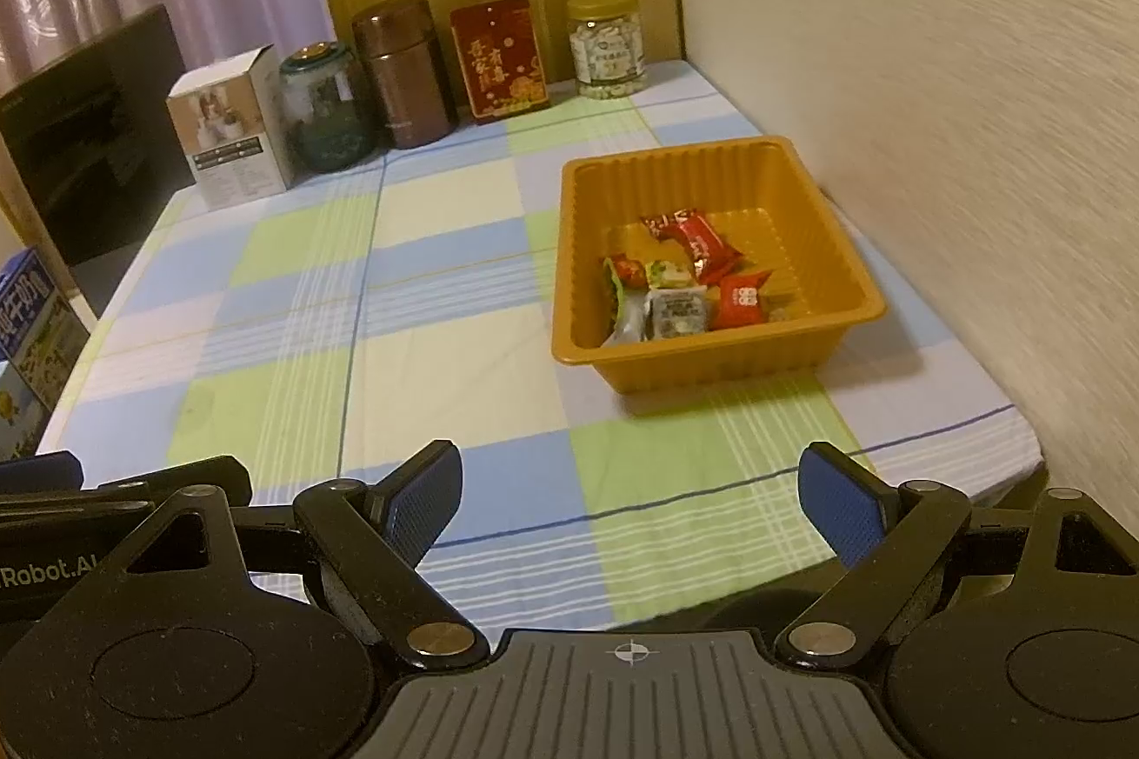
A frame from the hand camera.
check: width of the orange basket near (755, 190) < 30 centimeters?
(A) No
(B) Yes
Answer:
(B)
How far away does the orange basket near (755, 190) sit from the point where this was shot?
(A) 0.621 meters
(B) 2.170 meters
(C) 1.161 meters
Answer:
(A)
